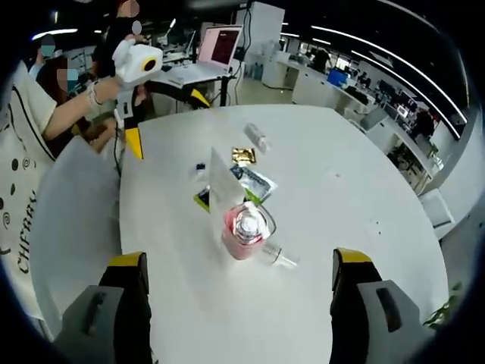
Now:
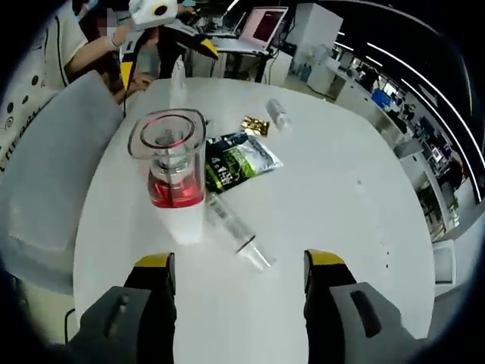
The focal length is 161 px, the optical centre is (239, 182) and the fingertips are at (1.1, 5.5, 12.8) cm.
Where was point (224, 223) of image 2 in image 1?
[261, 248]
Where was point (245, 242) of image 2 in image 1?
[276, 255]
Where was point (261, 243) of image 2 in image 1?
[287, 251]
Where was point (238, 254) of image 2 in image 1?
[273, 264]
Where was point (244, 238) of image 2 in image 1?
[275, 253]
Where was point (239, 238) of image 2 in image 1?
[272, 254]
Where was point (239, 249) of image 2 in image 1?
[274, 260]
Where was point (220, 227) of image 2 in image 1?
[259, 251]
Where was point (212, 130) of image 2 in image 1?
[211, 172]
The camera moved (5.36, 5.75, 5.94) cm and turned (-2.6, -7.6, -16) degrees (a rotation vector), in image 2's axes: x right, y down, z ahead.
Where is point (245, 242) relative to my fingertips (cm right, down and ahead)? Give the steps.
Same point in image 1: (276, 255)
Lens distortion: too large to triangulate
Depth by eye ≈ 18.3 cm
Right of the camera ≈ 0.7 cm
Down from the camera ≈ 7.1 cm
From the fingertips = (right, down, depth) - fingertips = (0.7, 7.1, 18.3) - (1.1, 5.5, 12.8) = (-0.4, 1.6, 5.5) cm
Is that point where the fingertips would close? no
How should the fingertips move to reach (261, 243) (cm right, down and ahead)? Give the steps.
Same point in image 1: (287, 251)
Lens distortion: too large to triangulate
Depth by eye ≈ 21.1 cm
Right of the camera ≈ 3.1 cm
Down from the camera ≈ 8.4 cm
From the fingertips = (right, down, depth) - fingertips = (3.1, 8.4, 21.1) - (1.1, 5.5, 12.8) = (2.0, 2.9, 8.3) cm
Is that point where the fingertips would close? no
